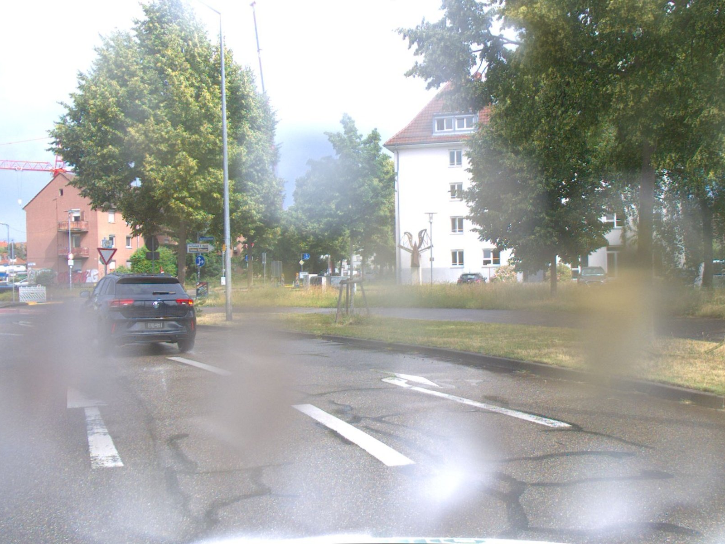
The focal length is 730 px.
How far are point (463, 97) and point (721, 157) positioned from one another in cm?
487

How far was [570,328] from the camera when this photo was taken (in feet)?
56.1

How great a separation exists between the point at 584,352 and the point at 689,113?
3979mm

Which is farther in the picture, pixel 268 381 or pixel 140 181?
pixel 140 181

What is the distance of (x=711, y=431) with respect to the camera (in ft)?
22.3

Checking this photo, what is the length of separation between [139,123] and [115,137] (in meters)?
2.25

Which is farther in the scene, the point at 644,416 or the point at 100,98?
the point at 100,98

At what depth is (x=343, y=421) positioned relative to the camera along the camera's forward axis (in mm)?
7620

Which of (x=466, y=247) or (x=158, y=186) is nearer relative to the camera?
(x=158, y=186)

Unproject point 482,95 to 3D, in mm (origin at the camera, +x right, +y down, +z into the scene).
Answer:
(2311, -3242, 14005)

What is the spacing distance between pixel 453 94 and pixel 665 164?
4501mm

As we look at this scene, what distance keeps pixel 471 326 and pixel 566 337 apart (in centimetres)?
423

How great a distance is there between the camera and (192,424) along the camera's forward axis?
7.60 m

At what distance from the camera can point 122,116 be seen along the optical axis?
24.8 meters

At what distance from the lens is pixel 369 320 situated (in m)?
20.6

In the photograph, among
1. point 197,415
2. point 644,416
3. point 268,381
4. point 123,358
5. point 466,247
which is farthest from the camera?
point 466,247

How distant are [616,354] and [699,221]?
58.4 ft

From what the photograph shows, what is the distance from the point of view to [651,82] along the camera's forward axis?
1047cm

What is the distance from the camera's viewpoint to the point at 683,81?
10516 mm

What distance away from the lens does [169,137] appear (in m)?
24.6

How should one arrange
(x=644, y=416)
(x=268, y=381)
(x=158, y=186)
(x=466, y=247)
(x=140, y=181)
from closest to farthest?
(x=644, y=416), (x=268, y=381), (x=158, y=186), (x=140, y=181), (x=466, y=247)

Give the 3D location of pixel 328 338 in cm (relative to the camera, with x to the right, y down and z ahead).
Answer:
(-81, 153, 1763)

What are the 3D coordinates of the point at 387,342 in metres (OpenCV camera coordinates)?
(0.52, 1.42, 15.56)
